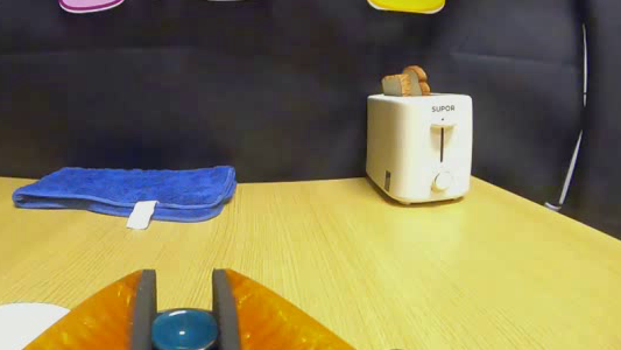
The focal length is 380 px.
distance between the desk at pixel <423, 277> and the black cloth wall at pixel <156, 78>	551 millimeters.
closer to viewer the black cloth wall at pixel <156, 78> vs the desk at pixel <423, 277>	The desk.
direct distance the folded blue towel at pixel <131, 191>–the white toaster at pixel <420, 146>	461 millimeters.
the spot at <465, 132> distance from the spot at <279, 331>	503 millimeters.
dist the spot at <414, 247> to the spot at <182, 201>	341 millimeters.
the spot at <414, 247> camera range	426 millimeters.
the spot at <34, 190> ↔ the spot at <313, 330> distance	599 millimeters.
